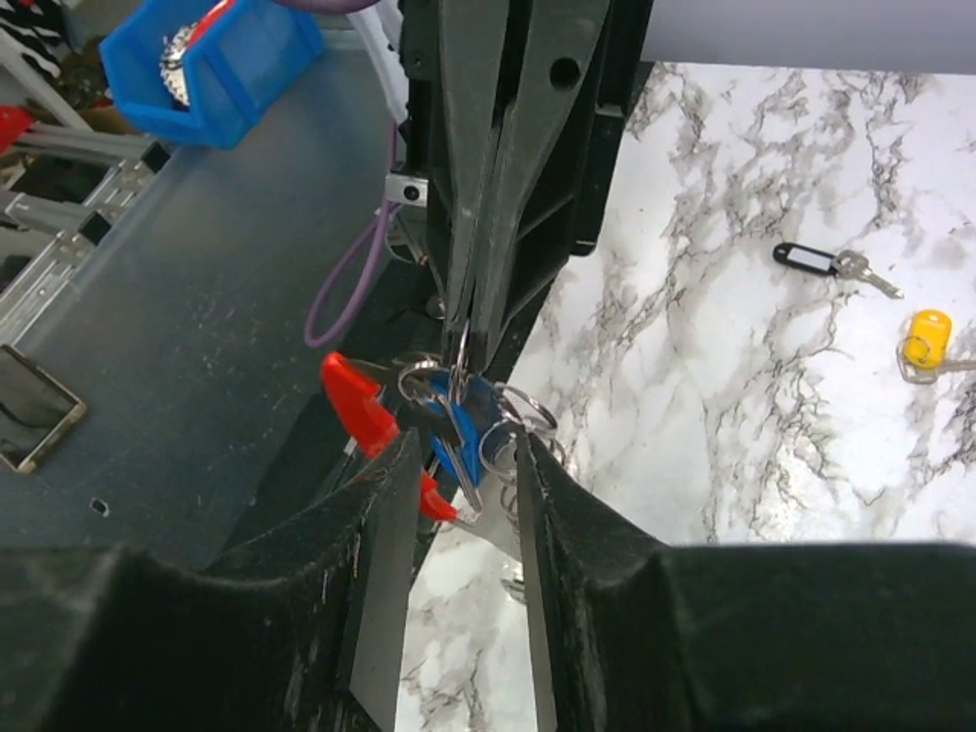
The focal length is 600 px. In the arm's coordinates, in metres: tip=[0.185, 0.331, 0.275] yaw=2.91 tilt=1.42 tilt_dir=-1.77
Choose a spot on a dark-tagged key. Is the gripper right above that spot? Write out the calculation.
Dark-tagged key: at (825, 263)
Spot straight below the gripper: (575, 616)
Error right in the image ≈ 0.208 m
Error up in the image ≈ 0.235 m
Image right, in the arm's axes = (cos(yaw), sin(yaw)) = (cos(2.91), sin(2.91)) = (-0.973, 0.230)
Image up, in the arm's axes = (-sin(yaw), cos(yaw)) = (-0.230, -0.973)
Move = error right × image right + error up × image up = 0.208 × (-0.973, 0.230) + 0.235 × (-0.230, -0.973) = (-0.256, -0.181) m
Goal = tip + move = (0.185, 0.331) + (-0.256, -0.181) = (-0.071, 0.150) m
Distance to move = √((-0.256)² + (-0.181)²) = 0.314 m
Lined up (within 0.02 m)? 0.314 ≥ 0.02, so no
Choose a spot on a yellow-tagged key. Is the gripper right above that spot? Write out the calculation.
Yellow-tagged key: at (923, 339)
Spot straight below the gripper: (575, 616)
Error right in the image ≈ 0.246 m
Error up in the image ≈ 0.157 m
Image right, in the arm's axes = (cos(yaw), sin(yaw)) = (cos(2.91), sin(2.91)) = (-0.973, 0.230)
Image up, in the arm's axes = (-sin(yaw), cos(yaw)) = (-0.230, -0.973)
Move = error right × image right + error up × image up = 0.246 × (-0.973, 0.230) + 0.157 × (-0.230, -0.973) = (-0.275, -0.096) m
Goal = tip + move = (0.185, 0.331) + (-0.275, -0.096) = (-0.090, 0.235) m
Distance to move = √((-0.275)² + (-0.096)²) = 0.291 m
Lined up (within 0.02 m)? 0.291 ≥ 0.02, so no
